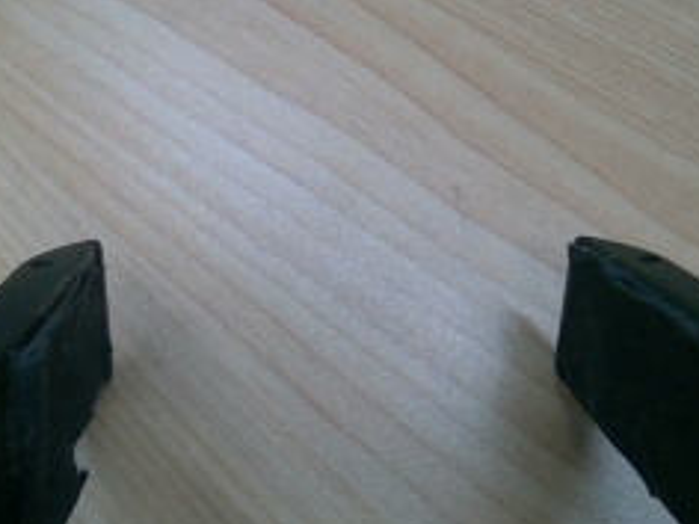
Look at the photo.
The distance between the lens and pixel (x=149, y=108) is 13 cm.
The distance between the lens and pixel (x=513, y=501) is 10 cm.
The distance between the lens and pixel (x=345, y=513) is 10 cm.
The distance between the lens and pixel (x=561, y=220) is 12 cm.
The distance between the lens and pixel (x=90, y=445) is 10 cm.
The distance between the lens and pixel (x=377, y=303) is 11 cm.
